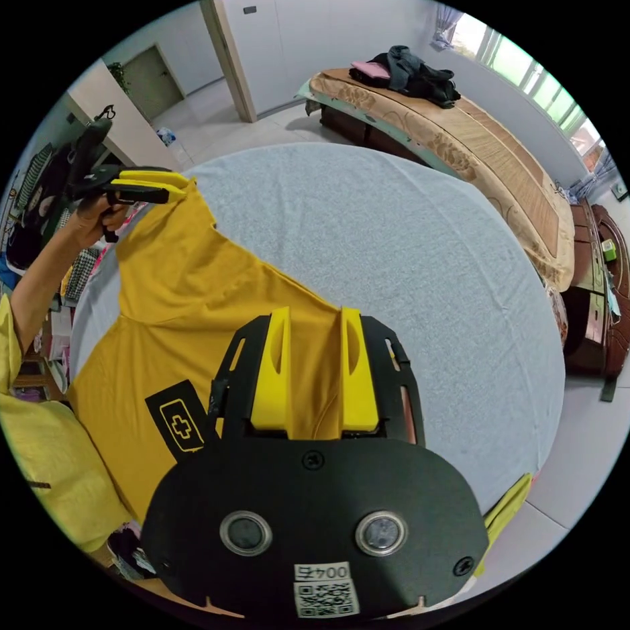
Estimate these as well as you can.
Depth of pixel 400,215 minus depth of pixel 429,459? (Unit: inches) A rough figure will do. Number only. Answer: 7
What's the camera's distance to pixel 347,256? (Unit: inches) A rough figure will do. Number only. Answer: 7
Which is nearest the camera out of pixel 270,417 and pixel 390,263? Answer: pixel 270,417
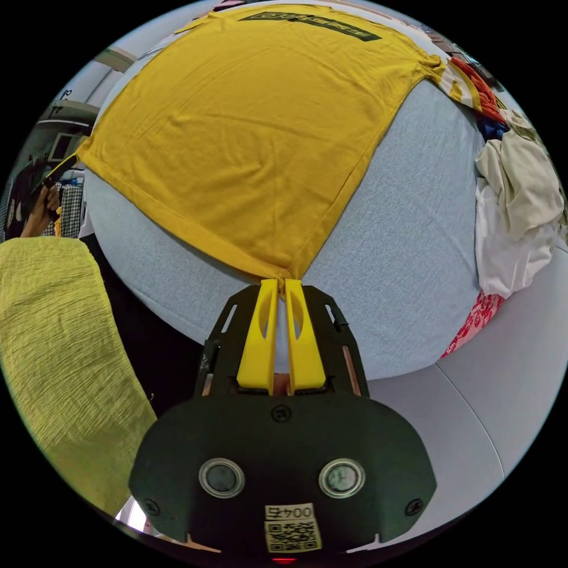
What's the camera's distance to pixel 347,226? (Unit: inches) A rough figure will do. Number only. Answer: 7
Which is nearest the camera out of pixel 261,411 and pixel 161,225? Answer: pixel 261,411
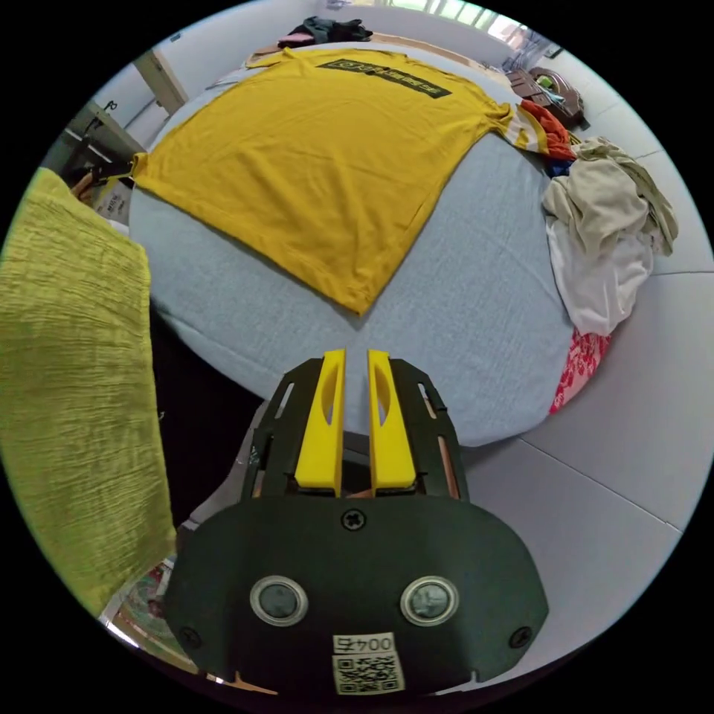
What's the camera's distance to pixel 528,277? (Unit: inches) A rough figure will do. Number only. Answer: 10
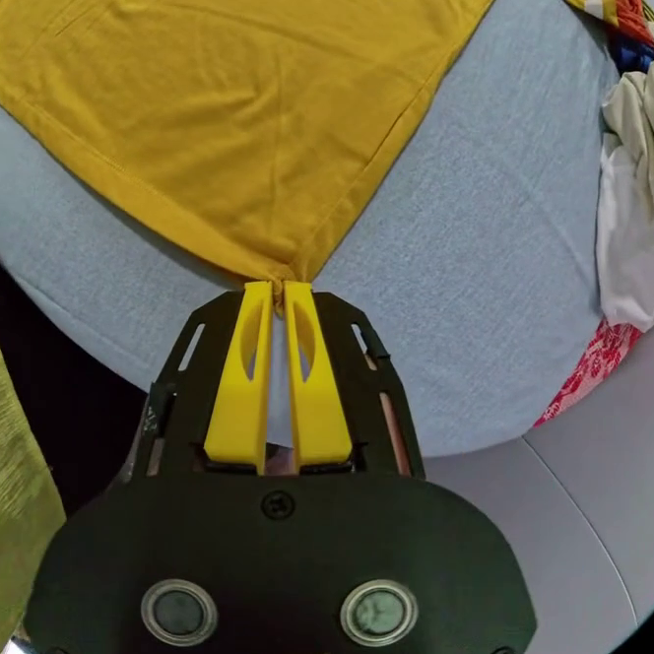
What's the camera's distance to pixel 62,137? (Unit: inches) A rough figure will do. Number only. Answer: 5
